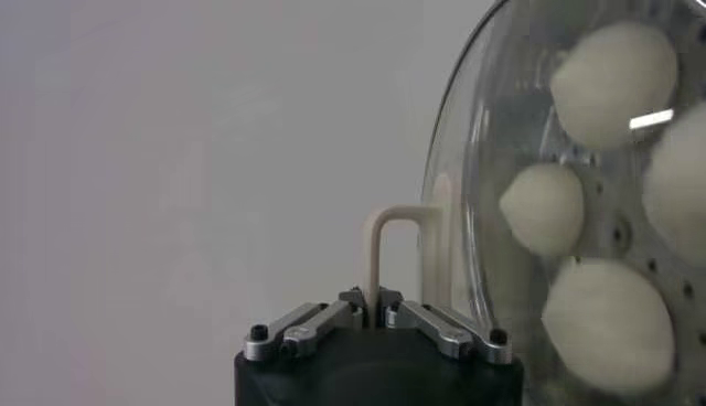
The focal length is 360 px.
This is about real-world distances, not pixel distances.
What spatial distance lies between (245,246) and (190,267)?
83 mm

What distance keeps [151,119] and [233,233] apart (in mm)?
201

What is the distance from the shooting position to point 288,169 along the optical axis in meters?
0.511

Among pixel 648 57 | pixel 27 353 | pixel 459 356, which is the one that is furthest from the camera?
pixel 27 353

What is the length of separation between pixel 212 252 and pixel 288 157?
17.1cm

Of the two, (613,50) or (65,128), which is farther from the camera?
(65,128)

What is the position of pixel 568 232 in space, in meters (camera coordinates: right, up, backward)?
(0.162, -0.021, -0.272)

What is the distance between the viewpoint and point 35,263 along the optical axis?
1.663 ft

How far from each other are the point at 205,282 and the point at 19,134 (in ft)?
1.130

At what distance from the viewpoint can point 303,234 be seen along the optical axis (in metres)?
0.506

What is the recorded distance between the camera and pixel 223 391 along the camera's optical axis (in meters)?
0.495

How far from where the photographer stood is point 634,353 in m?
0.201

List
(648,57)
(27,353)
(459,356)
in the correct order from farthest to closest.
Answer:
(27,353) → (648,57) → (459,356)

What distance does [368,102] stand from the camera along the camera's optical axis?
1.684ft

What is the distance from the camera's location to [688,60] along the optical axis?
202 millimetres

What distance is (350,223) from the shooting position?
506mm

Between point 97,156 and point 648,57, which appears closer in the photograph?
point 648,57

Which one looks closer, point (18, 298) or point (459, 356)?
point (459, 356)

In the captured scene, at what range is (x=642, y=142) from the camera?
22.0cm

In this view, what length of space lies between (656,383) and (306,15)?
1.778 feet

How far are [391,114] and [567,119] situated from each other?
0.283 metres

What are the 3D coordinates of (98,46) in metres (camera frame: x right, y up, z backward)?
(-0.371, 0.228, -0.520)

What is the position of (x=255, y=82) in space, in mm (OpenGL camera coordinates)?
(-142, 174, -516)
